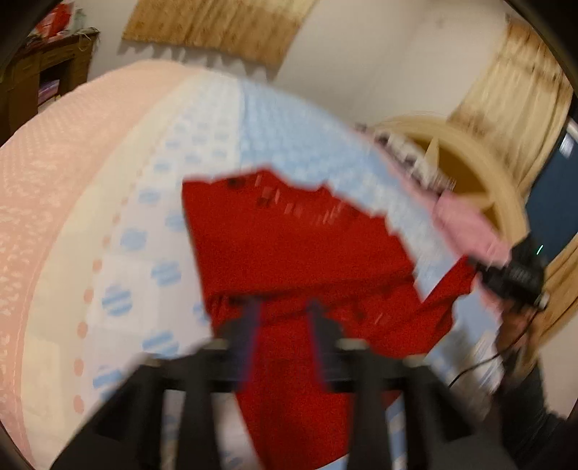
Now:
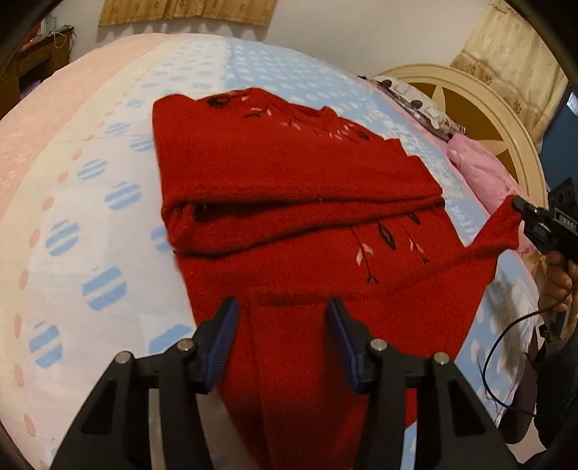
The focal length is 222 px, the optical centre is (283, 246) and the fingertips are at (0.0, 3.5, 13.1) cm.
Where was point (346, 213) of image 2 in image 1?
[333, 294]
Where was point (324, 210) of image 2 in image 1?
[317, 293]
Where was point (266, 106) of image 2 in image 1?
[274, 189]
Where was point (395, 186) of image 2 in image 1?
[372, 269]
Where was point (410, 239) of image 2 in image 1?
[378, 311]
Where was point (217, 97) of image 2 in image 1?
[234, 179]
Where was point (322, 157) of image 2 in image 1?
[317, 247]
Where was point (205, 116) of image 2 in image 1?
[226, 203]
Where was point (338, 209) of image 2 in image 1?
[327, 291]
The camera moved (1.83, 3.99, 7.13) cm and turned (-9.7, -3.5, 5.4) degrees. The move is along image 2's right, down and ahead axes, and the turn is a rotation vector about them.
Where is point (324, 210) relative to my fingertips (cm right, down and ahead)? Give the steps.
In image 1: (317, 293)
Lens distortion: too large to triangulate
Depth ≈ 16.9 cm
Right of the camera = (x − centre x) × depth ÷ focal length = (324 − 283) × 16.9 ÷ 222 = 3.1 cm
Down from the camera = (y − centre y) × depth ÷ focal length = (210 − 246) × 16.9 ÷ 222 = -2.7 cm
From the fingertips = (right, down, depth) − fingertips = (3.1, -2.7, 16.9) − (0.0, 3.5, 13.1) = (3.1, -6.2, 3.8) cm
Between the fingers? no
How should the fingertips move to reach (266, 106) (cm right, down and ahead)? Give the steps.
In image 1: (274, 189)
Lens distortion: too large to triangulate
Depth ≈ 25.1 cm
Right of the camera ≈ -2.2 cm
Down from the camera ≈ -18.6 cm
From the fingertips = (right, down, depth) − fingertips = (-2.2, -18.6, 25.1) − (0.0, 3.5, 13.1) = (-2.2, -22.1, 12.0) cm
Between the fingers? no
